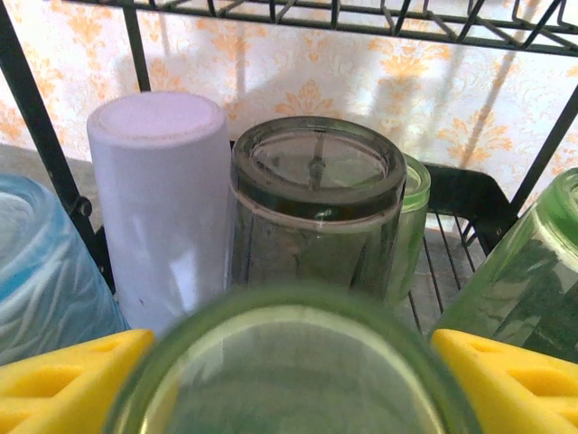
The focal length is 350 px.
* **lens-to-smoky grey cup at (316,217) distance:** 102 mm
* **the blue cup at (41,271) vs the point at (36,177) nearer:** The blue cup at (41,271)
* **d(the point at (134,205), the blue cup at (41,271)):** 72 mm
* **front-most of the point at (446,152), the green cup at (298,411):** The green cup at (298,411)
